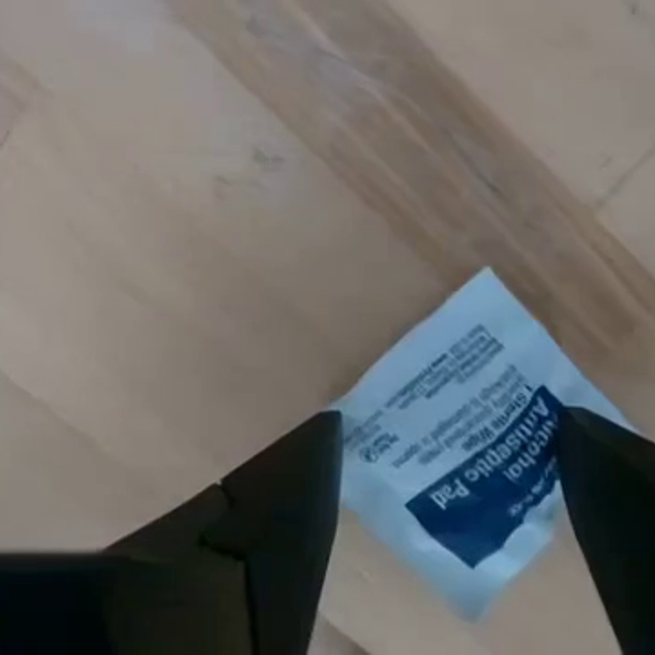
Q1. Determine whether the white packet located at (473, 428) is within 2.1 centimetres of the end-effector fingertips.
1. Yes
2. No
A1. 1

